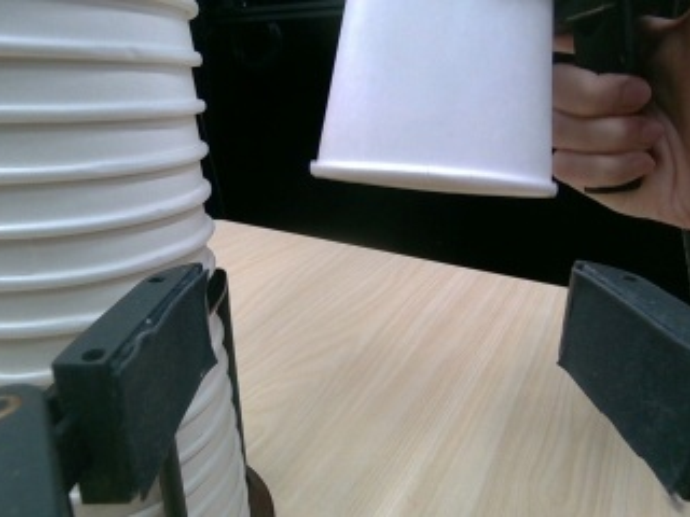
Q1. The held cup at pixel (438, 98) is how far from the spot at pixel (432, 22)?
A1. about 2.2 cm

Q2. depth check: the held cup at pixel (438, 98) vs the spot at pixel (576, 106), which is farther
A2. the spot at pixel (576, 106)

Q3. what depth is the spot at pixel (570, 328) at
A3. about 9.8 cm

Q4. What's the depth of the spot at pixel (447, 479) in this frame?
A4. about 24.7 cm

